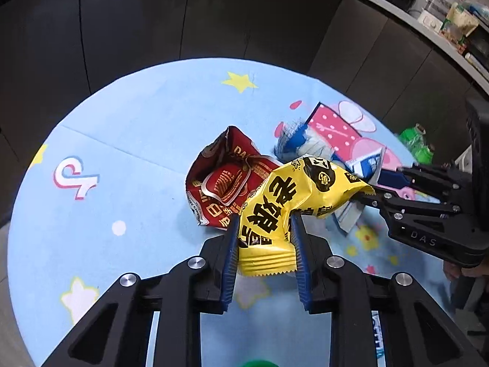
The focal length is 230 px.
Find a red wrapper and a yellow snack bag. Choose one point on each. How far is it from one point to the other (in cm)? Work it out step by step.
Red wrapper: pixel (224, 187), depth: about 17.2 cm
Yellow snack bag: pixel (291, 202), depth: about 12.3 cm
Difference across the image: about 4.6 cm
Depth difference = 17.2 - 12.3 = 4.9 cm
Distance = sqrt(difference across the image^2 + depth difference^2) = sqrt(4.6^2 + 4.9^2) = 6.7 cm
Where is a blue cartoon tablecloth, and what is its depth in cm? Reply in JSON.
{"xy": [142, 124], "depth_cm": 21.8}
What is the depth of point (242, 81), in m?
0.32
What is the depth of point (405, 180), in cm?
19.0
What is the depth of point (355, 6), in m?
1.05
